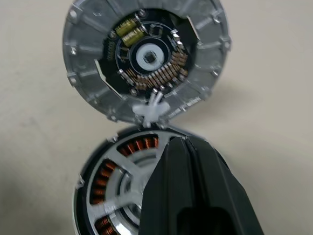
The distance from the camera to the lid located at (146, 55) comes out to 5 in.
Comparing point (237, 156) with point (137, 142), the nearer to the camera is point (137, 142).
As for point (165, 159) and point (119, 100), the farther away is point (119, 100).
